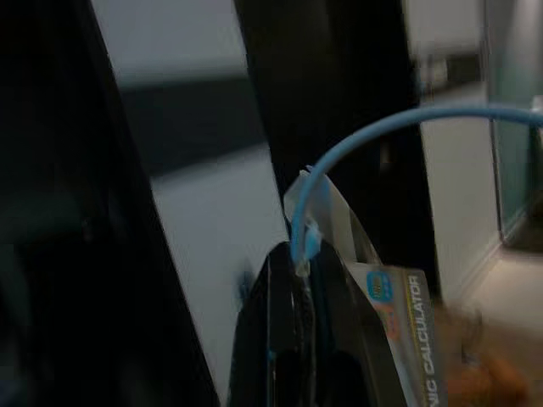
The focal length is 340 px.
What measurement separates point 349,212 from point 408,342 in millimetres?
49

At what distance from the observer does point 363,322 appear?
73 millimetres

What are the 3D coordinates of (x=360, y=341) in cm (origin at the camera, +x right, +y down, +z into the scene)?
(1.7, 2.9, 6.9)

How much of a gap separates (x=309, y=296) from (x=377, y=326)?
0.63 inches

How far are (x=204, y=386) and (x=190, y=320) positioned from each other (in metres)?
0.164

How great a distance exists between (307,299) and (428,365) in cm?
6.2

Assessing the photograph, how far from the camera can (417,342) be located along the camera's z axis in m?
0.114

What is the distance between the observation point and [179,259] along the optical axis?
28.99 inches

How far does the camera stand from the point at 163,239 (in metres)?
0.723

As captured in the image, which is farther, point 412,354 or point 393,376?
point 412,354

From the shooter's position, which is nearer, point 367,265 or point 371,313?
point 371,313

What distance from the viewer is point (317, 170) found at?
98 mm

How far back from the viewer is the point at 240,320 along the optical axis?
77 millimetres

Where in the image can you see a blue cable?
(382, 126)

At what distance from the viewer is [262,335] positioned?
7.1 cm

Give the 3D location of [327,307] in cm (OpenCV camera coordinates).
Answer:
(1.2, 2.3, 7.4)

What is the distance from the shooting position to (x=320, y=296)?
0.077m

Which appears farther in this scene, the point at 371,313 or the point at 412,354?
the point at 412,354

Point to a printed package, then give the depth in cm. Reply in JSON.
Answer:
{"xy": [401, 319], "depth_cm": 11.6}
